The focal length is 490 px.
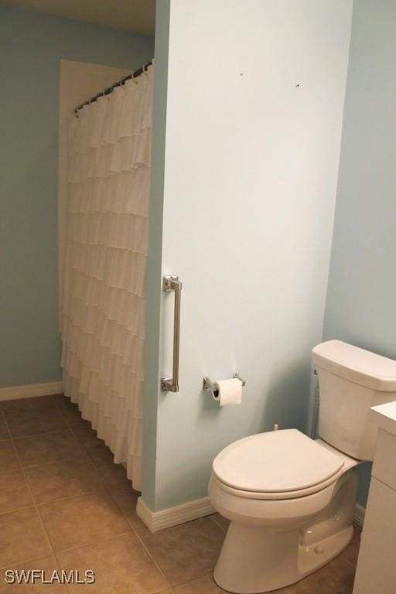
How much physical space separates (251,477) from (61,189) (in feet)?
7.40

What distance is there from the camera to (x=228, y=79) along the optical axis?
73.5 inches

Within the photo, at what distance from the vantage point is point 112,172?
2.29 meters

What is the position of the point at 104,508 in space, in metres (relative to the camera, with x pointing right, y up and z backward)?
(-0.41, -0.93, -2.16)

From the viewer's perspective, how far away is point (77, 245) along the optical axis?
9.51 feet

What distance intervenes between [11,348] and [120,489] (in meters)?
1.34

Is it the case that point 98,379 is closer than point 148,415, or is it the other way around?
point 148,415

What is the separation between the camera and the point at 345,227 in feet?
7.23

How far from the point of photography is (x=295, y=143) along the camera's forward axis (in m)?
2.08

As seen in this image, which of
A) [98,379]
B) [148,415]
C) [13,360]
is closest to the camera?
[148,415]

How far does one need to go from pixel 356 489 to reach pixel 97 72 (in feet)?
9.20

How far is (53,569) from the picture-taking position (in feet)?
5.85

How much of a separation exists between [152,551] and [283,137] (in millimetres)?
1750

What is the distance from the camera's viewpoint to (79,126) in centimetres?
283

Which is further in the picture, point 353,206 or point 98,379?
point 98,379

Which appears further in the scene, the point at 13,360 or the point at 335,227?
the point at 13,360

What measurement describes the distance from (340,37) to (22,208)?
6.73ft

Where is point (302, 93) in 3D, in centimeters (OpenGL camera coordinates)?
(44, 85, -206)

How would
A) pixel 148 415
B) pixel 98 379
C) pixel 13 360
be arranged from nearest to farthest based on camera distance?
pixel 148 415, pixel 98 379, pixel 13 360

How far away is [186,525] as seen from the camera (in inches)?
82.0

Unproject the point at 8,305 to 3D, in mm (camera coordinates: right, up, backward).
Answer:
(-1211, -52, -3133)

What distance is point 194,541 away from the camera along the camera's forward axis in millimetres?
1983

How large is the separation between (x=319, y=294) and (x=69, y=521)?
1490mm
